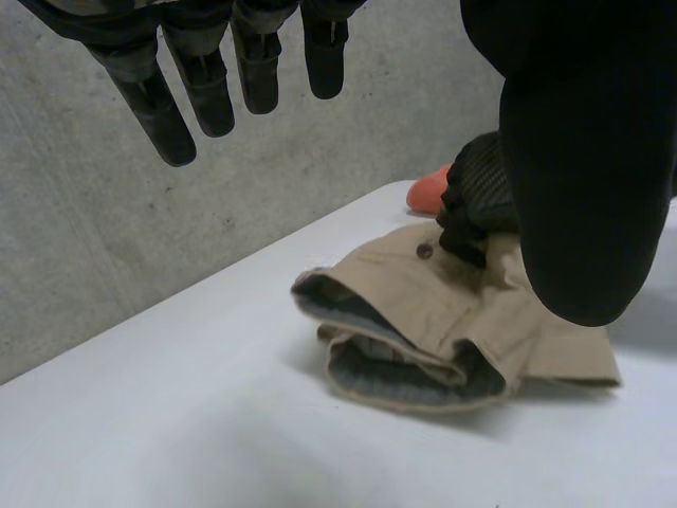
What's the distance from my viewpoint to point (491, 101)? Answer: 1.250 m.
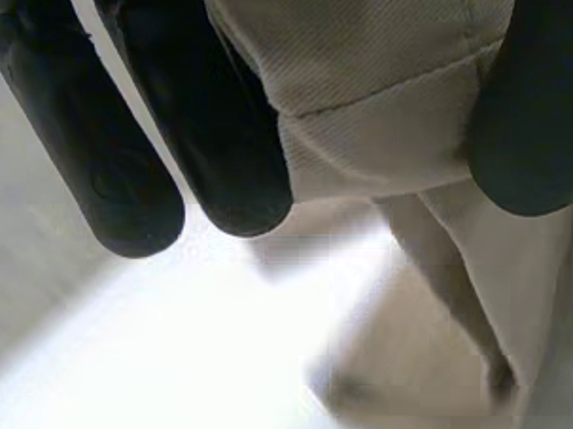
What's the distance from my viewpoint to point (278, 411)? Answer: 0.301 m.
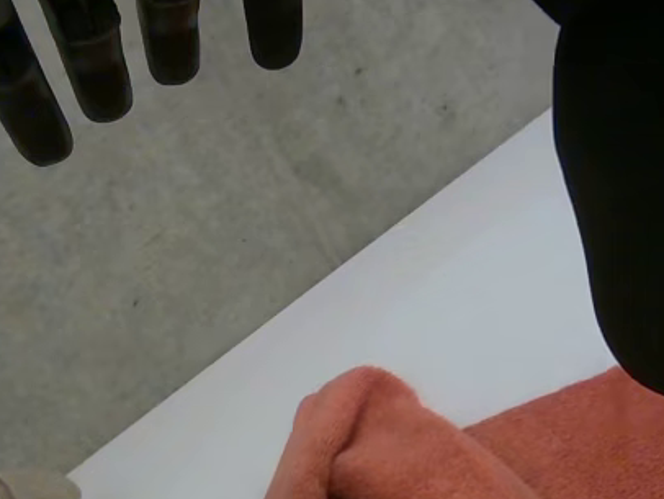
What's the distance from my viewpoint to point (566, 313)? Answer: 0.397 m.
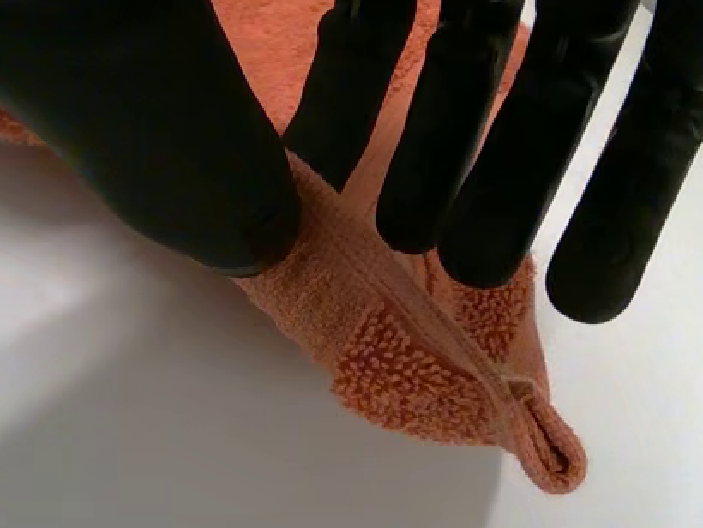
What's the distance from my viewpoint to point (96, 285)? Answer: 0.157 m.
